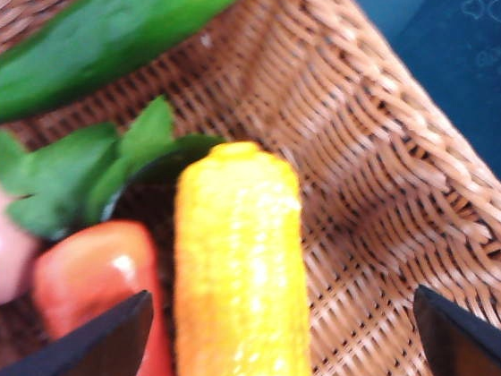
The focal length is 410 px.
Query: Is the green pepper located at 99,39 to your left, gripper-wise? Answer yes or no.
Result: Yes.
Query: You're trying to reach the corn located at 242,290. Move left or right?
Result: left
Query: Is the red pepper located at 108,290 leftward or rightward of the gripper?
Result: left
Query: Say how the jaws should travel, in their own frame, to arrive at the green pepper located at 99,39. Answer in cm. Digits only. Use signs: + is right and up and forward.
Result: [-6.9, 7.4, 5.5]
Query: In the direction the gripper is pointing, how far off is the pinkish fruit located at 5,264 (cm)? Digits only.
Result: 1.7
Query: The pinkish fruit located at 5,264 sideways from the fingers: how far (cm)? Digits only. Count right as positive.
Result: -9.6
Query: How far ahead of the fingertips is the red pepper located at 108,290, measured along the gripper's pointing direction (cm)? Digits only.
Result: 0.7
